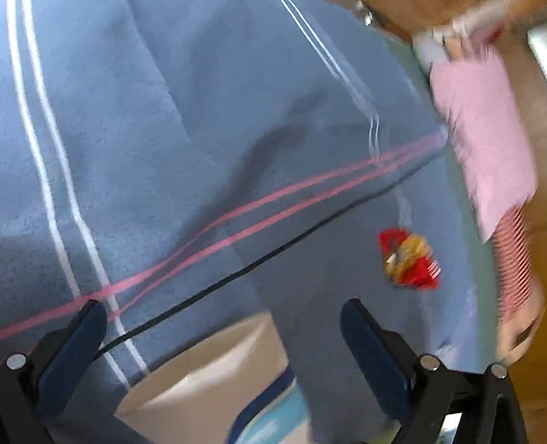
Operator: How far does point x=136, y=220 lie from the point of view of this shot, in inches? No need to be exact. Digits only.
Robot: 5
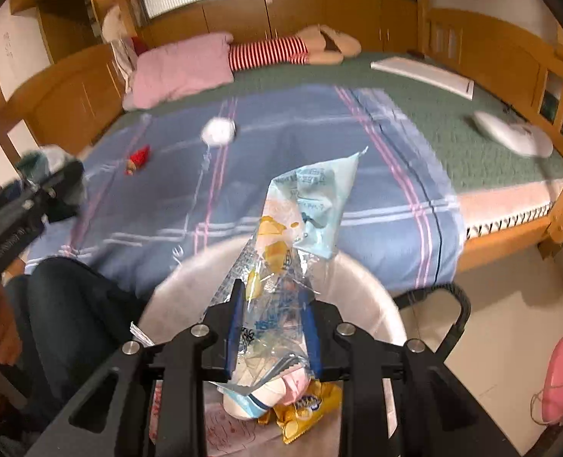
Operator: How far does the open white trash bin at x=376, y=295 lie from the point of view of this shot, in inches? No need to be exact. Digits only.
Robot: 7
